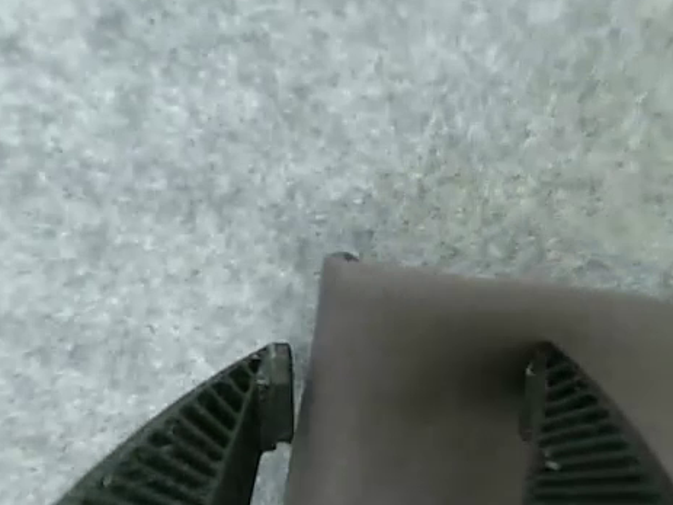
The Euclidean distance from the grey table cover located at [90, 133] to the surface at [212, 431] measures 56 millimeters.
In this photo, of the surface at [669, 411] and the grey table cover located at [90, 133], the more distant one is the surface at [669, 411].
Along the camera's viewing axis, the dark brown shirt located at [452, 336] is 127 millimeters out.
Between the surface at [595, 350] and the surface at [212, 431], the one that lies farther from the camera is the surface at [595, 350].
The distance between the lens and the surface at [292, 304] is 128 millimeters.
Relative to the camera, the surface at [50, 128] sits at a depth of 114 millimeters.
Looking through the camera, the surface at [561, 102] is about 124 millimeters away.
